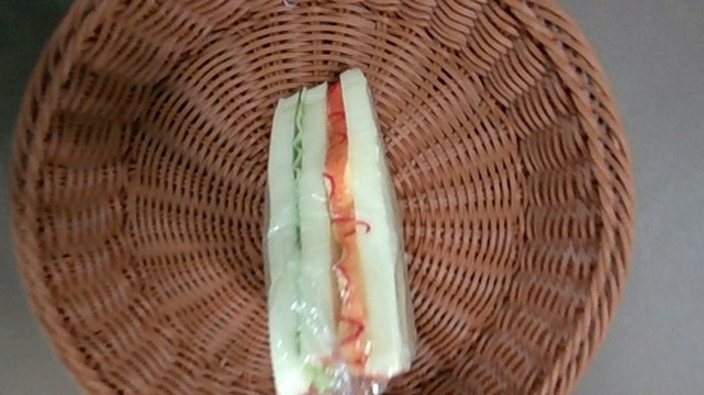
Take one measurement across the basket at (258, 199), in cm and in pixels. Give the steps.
True size ≈ 28.7 cm
Opposite edges: (12, 199), (632, 199)
Size in the image = 632 − 12 = 620 px
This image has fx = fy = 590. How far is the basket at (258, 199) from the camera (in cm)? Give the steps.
Distance = focal length × true size / size in the image = 590 × 28.7 / 620 = 27.3 cm
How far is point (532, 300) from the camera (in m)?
0.304
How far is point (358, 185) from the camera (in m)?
0.240
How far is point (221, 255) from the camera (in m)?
0.321
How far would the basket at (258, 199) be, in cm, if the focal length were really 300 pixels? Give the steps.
Distance = focal length × true size / size in the image = 300 × 28.7 / 620 = 13.9 cm
